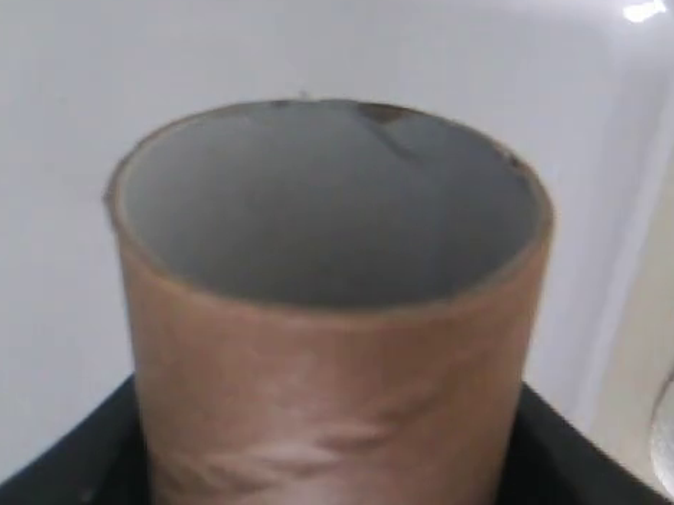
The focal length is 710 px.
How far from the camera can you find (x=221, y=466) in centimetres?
7.5

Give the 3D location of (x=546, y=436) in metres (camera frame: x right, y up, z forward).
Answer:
(0.027, -0.024, 0.093)

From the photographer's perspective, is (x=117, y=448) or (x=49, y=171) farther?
(x=49, y=171)

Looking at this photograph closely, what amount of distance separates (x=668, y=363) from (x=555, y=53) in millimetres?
118

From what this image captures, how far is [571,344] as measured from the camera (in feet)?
0.735

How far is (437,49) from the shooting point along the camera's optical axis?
0.174 meters

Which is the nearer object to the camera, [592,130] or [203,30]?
[203,30]

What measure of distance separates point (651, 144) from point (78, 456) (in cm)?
17.8

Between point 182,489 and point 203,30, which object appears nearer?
point 182,489

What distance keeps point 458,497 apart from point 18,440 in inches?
5.34

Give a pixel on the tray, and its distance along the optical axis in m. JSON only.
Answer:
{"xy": [16, 125], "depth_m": 0.153}

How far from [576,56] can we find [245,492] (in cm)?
15.4

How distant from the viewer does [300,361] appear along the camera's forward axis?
0.218 ft

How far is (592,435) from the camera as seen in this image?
0.802 ft

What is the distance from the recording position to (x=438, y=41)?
0.174 meters

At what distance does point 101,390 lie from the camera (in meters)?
0.183

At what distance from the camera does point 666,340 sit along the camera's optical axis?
0.237 m

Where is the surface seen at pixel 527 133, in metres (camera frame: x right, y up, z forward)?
(0.051, 0.032, 0.191)
